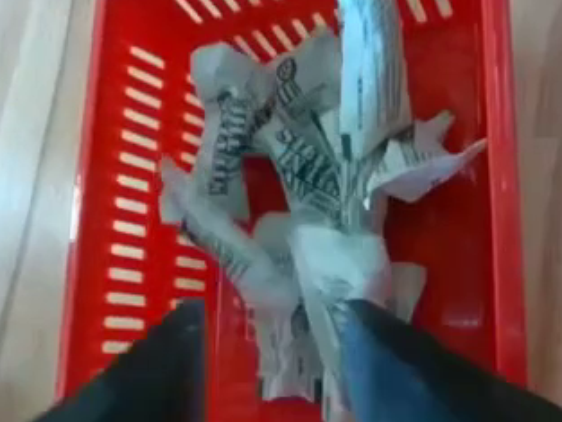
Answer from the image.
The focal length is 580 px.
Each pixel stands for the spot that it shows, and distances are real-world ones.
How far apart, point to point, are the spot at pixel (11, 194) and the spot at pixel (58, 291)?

roughly 2.4 inches

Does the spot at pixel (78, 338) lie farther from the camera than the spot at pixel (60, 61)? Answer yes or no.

no

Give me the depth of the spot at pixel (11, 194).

roughly 10.4 inches

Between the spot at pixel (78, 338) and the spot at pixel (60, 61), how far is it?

roughly 6.4 inches

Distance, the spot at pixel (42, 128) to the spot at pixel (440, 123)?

roughly 7.3 inches

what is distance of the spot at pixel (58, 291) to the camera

roughly 9.3 inches

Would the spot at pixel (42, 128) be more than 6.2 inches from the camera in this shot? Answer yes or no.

yes

